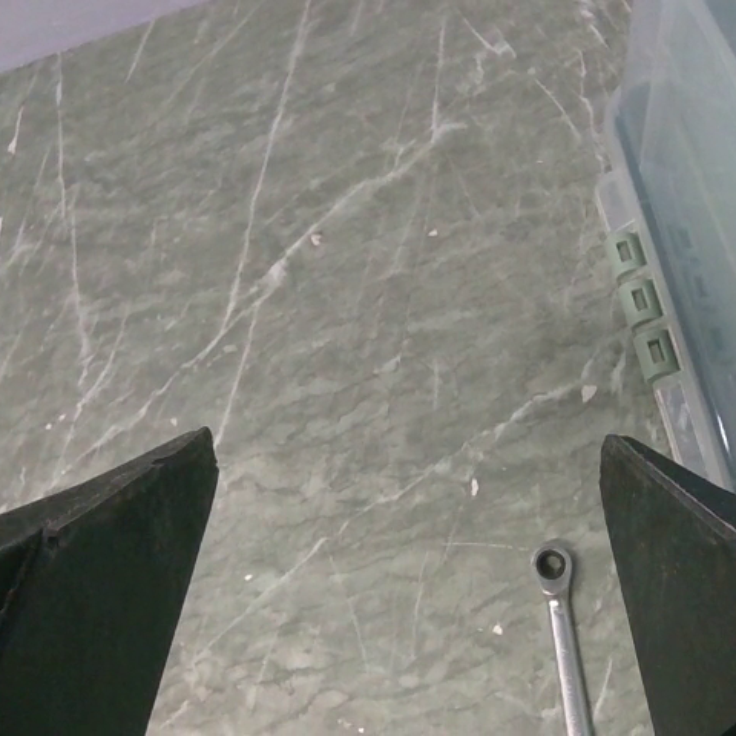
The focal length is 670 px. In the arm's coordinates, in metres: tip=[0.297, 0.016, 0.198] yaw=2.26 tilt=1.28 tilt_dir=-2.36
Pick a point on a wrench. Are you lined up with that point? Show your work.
Wrench: pixel (549, 560)
Spot straight below the gripper: (532, 551)
Gap right in the picture ~ 0.007 m
Gap up in the picture ~ -0.004 m
Picture right, in the arm's axes = (cos(yaw), sin(yaw)) = (cos(2.26), sin(2.26)) = (-0.636, 0.772)
Picture up, in the arm's axes = (-sin(yaw), cos(yaw)) = (-0.772, -0.636)
Move = gap right * picture right + gap up * picture up = 0.007 * (-0.636, 0.772) + (-0.004) * (-0.772, -0.636) = (-0.001, 0.008) m
Target = tip + move = (0.297, 0.016) + (-0.001, 0.008) = (0.296, 0.024) m
Distance to move = sqrt((-0.001)**2 + 0.008**2) = 0.008 m
Lined up (within 0.02 m)? 0.008 < 0.02, so yes
